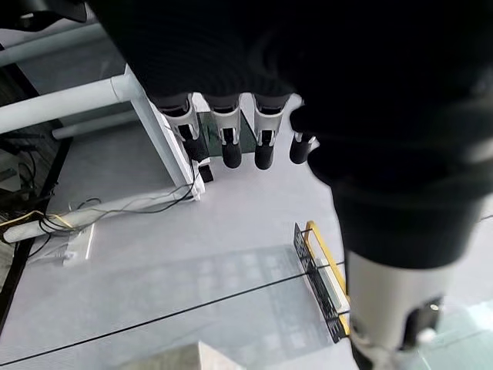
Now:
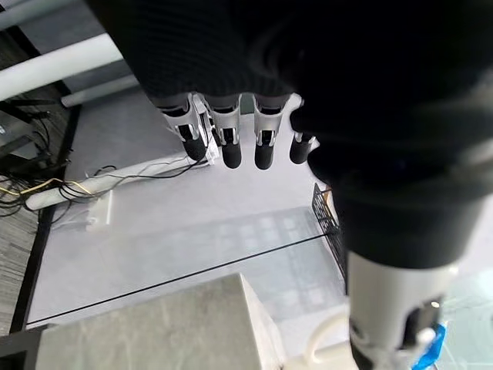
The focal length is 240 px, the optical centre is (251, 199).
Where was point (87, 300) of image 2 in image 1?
[57, 342]
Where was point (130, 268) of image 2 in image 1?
[105, 308]
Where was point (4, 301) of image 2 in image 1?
out of view
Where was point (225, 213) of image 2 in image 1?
[208, 250]
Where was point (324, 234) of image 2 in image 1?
[306, 273]
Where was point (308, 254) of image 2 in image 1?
[290, 294]
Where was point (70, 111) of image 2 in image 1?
[60, 143]
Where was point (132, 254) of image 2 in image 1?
[109, 292]
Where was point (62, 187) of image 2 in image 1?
[43, 220]
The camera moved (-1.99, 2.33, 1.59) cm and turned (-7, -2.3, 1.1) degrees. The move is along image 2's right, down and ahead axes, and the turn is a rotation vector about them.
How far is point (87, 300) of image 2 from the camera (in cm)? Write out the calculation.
In image 1: (57, 342)
Lens distortion: small
Without the rotation = (57, 342) rotated by (7, 2.3, -1.1) degrees = (86, 305)
Parallax in y = 305 - 300 = 5 px, too small to triangulate
Estimated depth ≈ 66.7 cm
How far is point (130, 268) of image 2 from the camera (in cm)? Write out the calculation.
In image 1: (105, 308)
Lens distortion: small
Without the rotation = (105, 308) rotated by (7, 2.3, -1.1) degrees = (126, 275)
Parallax in y = 275 - 268 = 7 px, too small to triangulate
Estimated depth ≈ 70.4 cm
